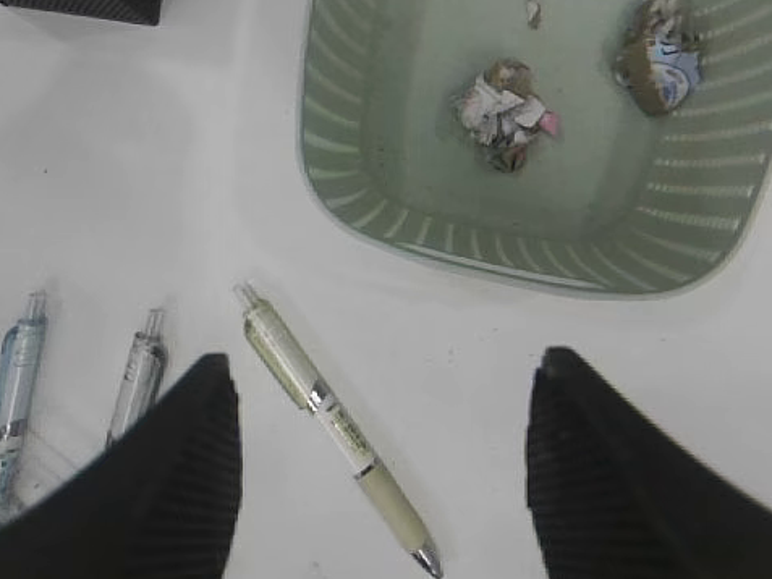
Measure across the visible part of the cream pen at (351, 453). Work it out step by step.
Actual size ≈ 14.7 cm
Edges: (236, 288), (438, 577)
Apparent size = √((438 − 236)² + (577 − 288)²) = 353 px
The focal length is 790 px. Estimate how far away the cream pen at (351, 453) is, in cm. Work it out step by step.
Depth = focal length × actual size ÷ apparent size = 790 × 14.7 ÷ 353 = 32.9 cm
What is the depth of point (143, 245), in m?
0.348
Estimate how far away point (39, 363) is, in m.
0.348
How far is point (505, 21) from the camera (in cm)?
34.2
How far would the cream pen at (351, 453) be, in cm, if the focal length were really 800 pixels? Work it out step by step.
Depth = focal length × actual size ÷ apparent size = 800 × 14.7 ÷ 353 = 33.3 cm
